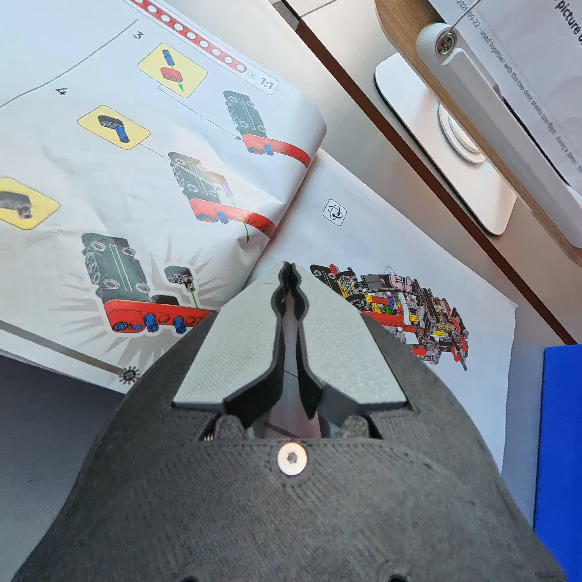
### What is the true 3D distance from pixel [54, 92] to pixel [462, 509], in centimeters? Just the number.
20.0

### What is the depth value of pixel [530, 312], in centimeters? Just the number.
27.1

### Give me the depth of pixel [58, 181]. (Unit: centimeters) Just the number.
10.0

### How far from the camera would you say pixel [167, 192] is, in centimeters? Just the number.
11.6

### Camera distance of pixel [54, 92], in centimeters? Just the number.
11.0

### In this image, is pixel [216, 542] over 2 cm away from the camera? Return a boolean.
true

